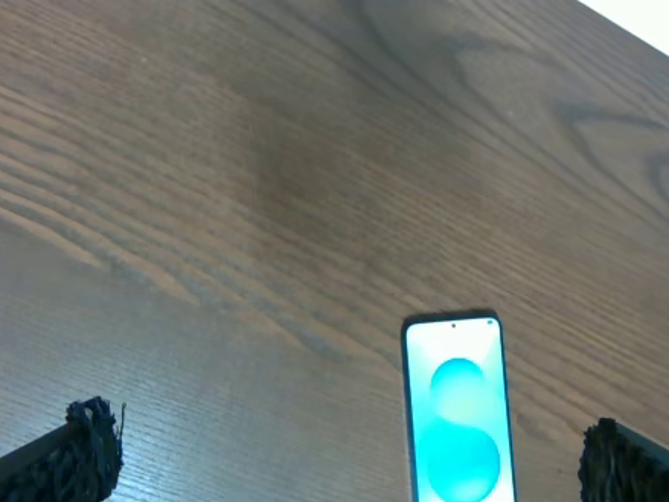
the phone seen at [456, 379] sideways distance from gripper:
Right by 3.0in
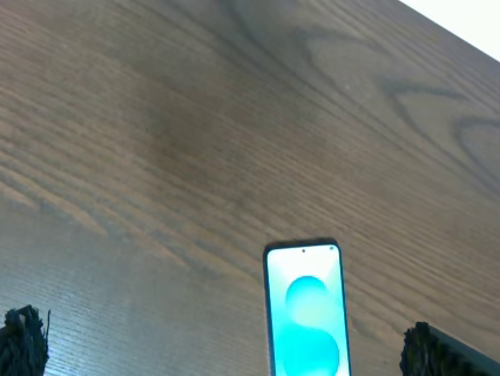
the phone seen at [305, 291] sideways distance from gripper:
Right by 3.0in
